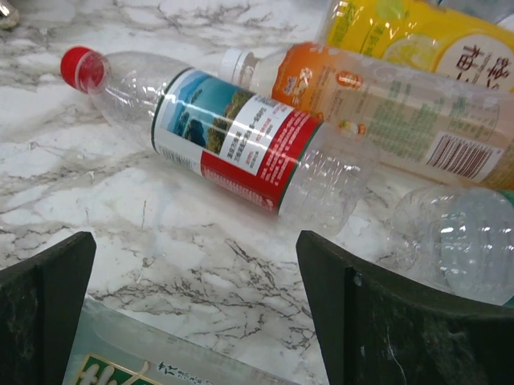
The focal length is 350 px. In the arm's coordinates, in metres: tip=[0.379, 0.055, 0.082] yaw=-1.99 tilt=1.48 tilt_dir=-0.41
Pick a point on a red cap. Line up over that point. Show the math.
Red cap: at (82, 66)
Where the gripper would land: (199, 291)
Offset right in the image ≈ -0.082 m
Offset up in the image ≈ 0.147 m
Image right, in the arm's axes = (cos(yaw), sin(yaw)) = (cos(-1.99), sin(-1.99)) = (-0.407, -0.913)
Image up, in the arm's axes = (-sin(yaw), cos(yaw)) = (0.913, -0.407)
Move = offset right × image right + offset up × image up = -0.082 × (-0.407, -0.913) + 0.147 × (0.913, -0.407) = (0.168, 0.015) m
Target = tip + move = (0.379, 0.055) + (0.168, 0.015) = (0.547, 0.070) m
Distance to move = √(0.168² + 0.015²) = 0.169 m
Lined up before the move (within 0.02 m)? 0.169 ≥ 0.02, so no
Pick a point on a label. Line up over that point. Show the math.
Label: at (228, 132)
Where the gripper would land: (199, 291)
Offset right in the image ≈ 0.018 m
Offset up in the image ≈ 0.069 m
Image right, in the arm's axes = (cos(yaw), sin(yaw)) = (cos(-1.99), sin(-1.99)) = (-0.407, -0.913)
Image up, in the arm's axes = (-sin(yaw), cos(yaw)) = (0.913, -0.407)
Move = offset right × image right + offset up × image up = 0.018 × (-0.407, -0.913) + 0.069 × (0.913, -0.407) = (0.056, -0.045) m
Target = tip + move = (0.379, 0.055) + (0.056, -0.045) = (0.435, 0.010) m
Distance to move = √(0.056² + (-0.045)²) = 0.072 m
Lined up before the move (within 0.02 m)? 0.072 ≥ 0.02, so no
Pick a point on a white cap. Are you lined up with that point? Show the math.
White cap: at (235, 55)
Where the gripper would land: (199, 291)
Offset right in the image ≈ 0.027 m
Offset up in the image ≈ 0.152 m
Image right, in the arm's axes = (cos(yaw), sin(yaw)) = (cos(-1.99), sin(-1.99)) = (-0.407, -0.913)
Image up, in the arm's axes = (-sin(yaw), cos(yaw)) = (0.913, -0.407)
Move = offset right × image right + offset up × image up = 0.027 × (-0.407, -0.913) + 0.152 × (0.913, -0.407) = (0.128, -0.087) m
Target = tip + move = (0.379, 0.055) + (0.128, -0.087) = (0.507, -0.032) m
Distance to move = √(0.128² + (-0.087)²) = 0.155 m
Lined up (within 0.02 m)? 0.155 ≥ 0.02, so no
